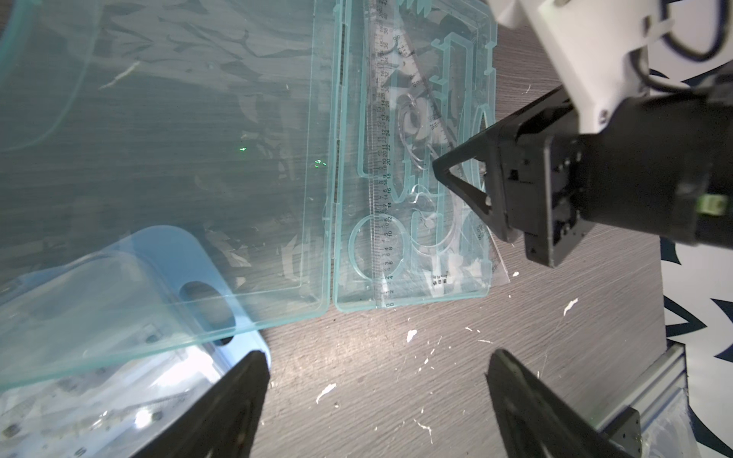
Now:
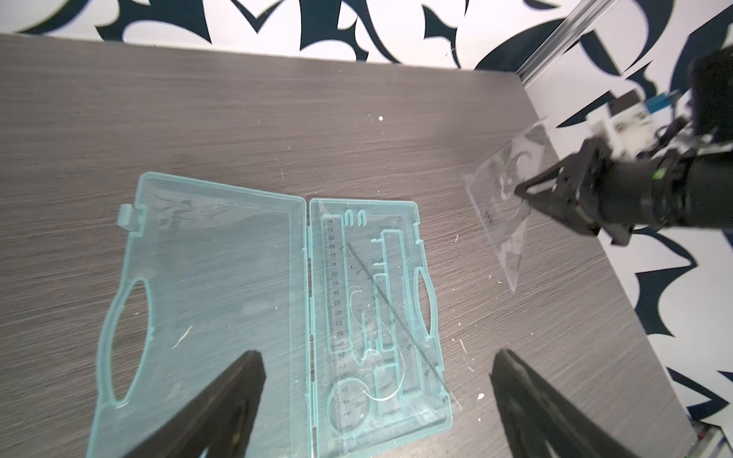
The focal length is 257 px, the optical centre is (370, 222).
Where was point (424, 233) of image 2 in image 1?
[496, 65]
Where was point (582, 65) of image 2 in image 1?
out of view
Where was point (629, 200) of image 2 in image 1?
moved
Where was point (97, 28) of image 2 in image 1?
out of view
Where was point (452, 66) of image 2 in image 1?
out of view
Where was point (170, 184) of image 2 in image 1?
out of view
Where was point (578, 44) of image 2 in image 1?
out of view
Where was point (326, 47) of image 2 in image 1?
out of view
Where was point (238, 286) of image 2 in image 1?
[226, 26]
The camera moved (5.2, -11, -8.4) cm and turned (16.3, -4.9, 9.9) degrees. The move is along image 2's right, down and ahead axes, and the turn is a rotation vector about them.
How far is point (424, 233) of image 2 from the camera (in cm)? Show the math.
Same point in image 1: (496, 65)
Lens distortion: small, but non-square pixels can throw off triangulation
Estimated depth ≈ 37.3 cm
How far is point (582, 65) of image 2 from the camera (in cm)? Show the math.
Same point in image 1: out of view, so can't triangulate
Estimated depth ≈ 54.1 cm
